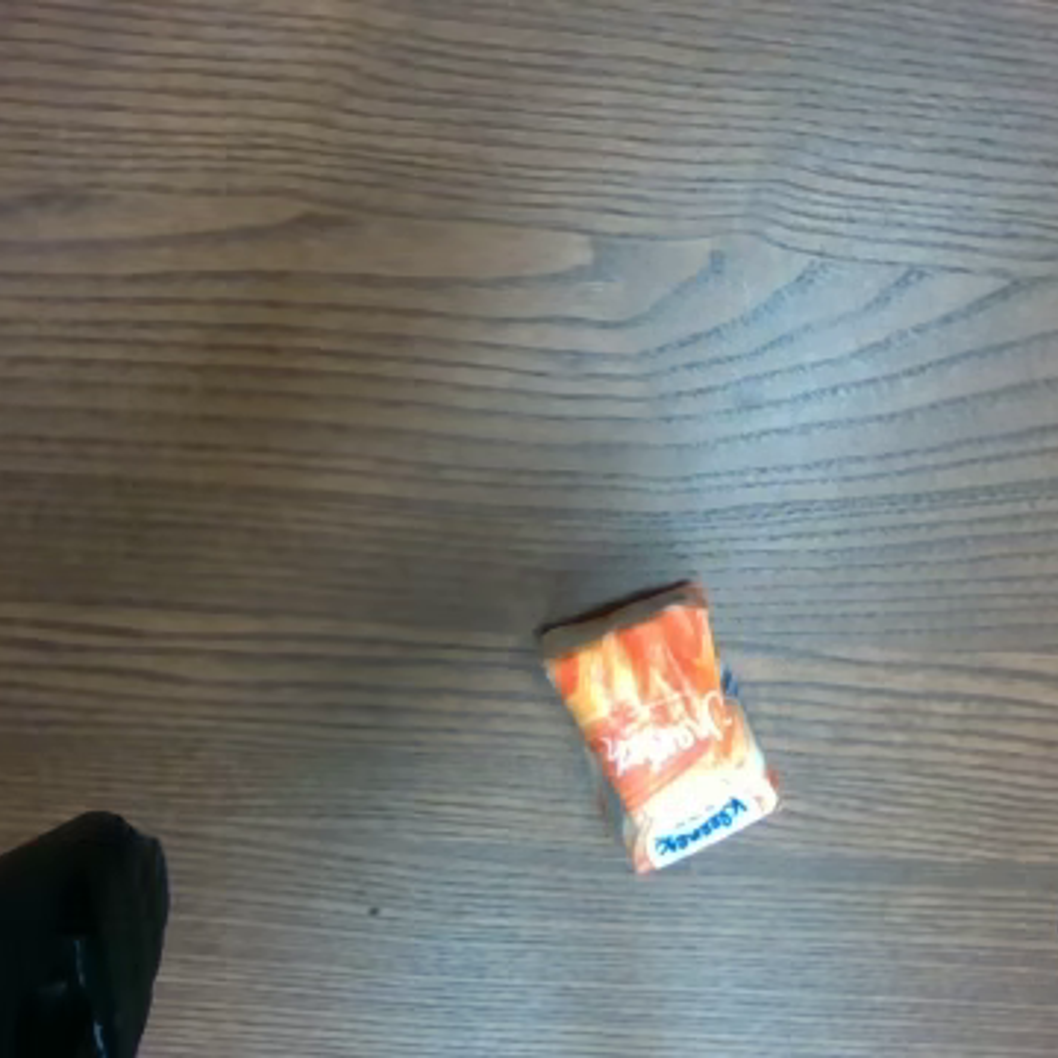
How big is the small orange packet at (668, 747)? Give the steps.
Real size: about 7.7 cm
Edge pixels: (616, 605), (705, 848)
Apparent size = sqrt((705 - 616)^2 + (848 - 605)^2) = 259 px
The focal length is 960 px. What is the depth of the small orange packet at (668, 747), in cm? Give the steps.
Distance from the camera = focal length * real size / apparent size = 960 * 7.7 / 259 = 28.5 cm
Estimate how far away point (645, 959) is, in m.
0.32
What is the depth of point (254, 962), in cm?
31.3
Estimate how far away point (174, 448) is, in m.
0.29
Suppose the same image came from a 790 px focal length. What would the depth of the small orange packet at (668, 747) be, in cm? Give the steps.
Distance from the camera = focal length * real size / apparent size = 790 * 7.7 / 259 = 23.5 cm
